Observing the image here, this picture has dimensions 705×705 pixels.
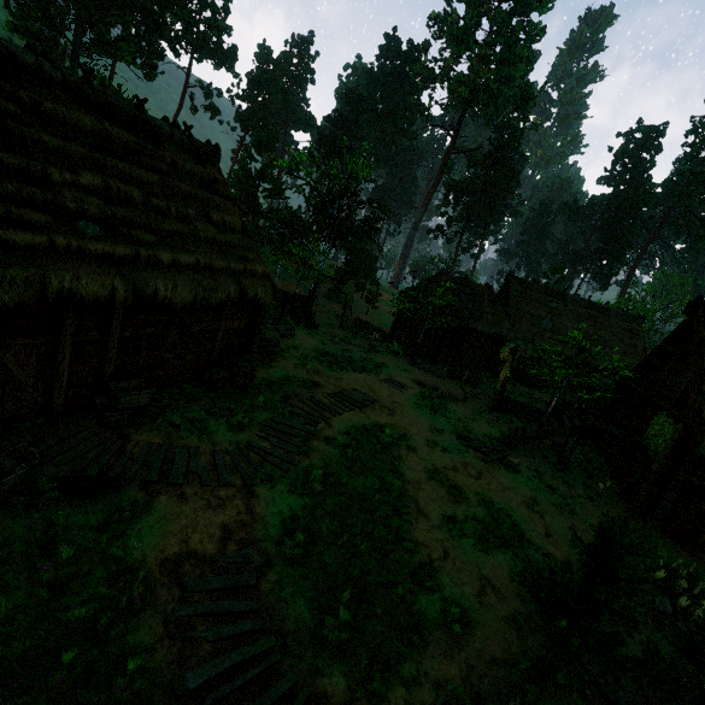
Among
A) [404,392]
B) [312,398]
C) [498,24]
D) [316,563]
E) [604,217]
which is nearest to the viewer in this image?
[316,563]

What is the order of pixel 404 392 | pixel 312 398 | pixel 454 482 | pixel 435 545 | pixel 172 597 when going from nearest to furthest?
pixel 172 597, pixel 435 545, pixel 454 482, pixel 312 398, pixel 404 392

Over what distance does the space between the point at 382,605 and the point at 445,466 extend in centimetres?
618

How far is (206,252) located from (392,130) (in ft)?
213

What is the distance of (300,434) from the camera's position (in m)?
11.9

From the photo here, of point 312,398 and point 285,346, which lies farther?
point 285,346

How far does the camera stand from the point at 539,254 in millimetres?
69309

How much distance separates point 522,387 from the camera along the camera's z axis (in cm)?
2849

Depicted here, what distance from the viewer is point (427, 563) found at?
348 inches

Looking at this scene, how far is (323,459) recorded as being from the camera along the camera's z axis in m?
11.0

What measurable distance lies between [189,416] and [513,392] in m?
21.8

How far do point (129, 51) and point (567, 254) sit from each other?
213 ft

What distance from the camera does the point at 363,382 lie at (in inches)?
707

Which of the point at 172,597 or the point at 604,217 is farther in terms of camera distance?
the point at 604,217

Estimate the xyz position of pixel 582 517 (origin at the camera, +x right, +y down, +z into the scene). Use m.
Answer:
(7.77, 5.60, 13.00)

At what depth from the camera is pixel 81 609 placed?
17.6 feet

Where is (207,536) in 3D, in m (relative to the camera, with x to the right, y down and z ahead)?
(-2.79, 3.57, 7.39)

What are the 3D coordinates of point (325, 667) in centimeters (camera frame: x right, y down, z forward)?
(-43, 503, 611)

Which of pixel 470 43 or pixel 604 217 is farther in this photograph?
pixel 604 217

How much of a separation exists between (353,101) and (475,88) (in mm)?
17616

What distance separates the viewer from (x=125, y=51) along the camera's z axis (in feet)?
124

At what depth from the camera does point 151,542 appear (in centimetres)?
674

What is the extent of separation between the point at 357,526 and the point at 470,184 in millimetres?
64648
